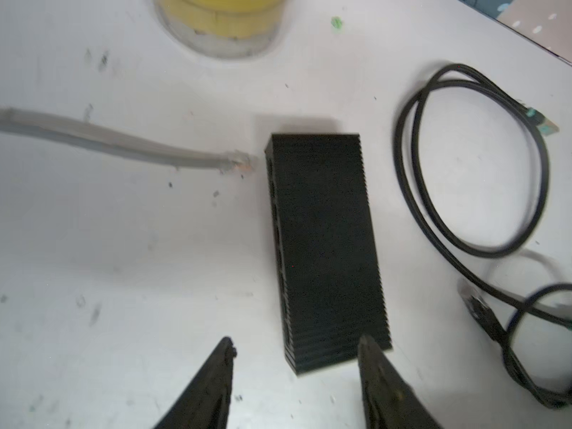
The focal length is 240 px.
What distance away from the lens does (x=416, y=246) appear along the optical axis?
0.20m

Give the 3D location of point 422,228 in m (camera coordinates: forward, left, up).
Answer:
(0.204, -0.118, -0.011)

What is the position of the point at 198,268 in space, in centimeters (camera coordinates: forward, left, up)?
(16.2, 5.7, -3.3)

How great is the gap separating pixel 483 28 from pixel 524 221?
8.23 inches

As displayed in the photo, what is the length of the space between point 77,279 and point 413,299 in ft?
0.77

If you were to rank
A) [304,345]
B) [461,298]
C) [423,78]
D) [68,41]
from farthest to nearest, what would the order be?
[423,78]
[461,298]
[68,41]
[304,345]

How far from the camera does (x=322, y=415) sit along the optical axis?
0.544ft

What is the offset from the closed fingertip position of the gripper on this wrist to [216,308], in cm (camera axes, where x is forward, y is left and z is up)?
(6.6, 4.8, -0.8)

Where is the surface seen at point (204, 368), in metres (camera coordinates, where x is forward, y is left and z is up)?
(0.078, 0.025, -0.045)

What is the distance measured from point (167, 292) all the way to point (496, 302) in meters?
0.27

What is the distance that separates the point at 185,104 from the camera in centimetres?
17.6

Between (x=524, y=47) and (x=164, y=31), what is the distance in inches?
15.52

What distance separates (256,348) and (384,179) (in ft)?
0.52

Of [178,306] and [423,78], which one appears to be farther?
[423,78]

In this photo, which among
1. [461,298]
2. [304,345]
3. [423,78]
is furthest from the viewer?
[423,78]

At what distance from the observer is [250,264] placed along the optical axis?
6.67 inches

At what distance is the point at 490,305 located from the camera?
21.0 centimetres

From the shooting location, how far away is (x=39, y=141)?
153 millimetres

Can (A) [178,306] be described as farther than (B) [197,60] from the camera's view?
No

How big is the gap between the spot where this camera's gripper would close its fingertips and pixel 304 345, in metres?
0.05

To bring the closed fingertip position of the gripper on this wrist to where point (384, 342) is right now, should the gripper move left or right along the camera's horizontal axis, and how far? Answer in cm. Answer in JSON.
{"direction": "right", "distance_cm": 6.1}

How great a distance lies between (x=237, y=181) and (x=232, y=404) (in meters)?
0.14

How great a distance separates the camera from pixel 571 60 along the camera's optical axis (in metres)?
0.32

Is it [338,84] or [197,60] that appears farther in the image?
[338,84]

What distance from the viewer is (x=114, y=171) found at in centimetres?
15.9

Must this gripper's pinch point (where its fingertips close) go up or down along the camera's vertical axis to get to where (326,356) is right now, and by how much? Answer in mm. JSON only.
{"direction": "down", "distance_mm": 30}

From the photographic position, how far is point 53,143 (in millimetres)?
154
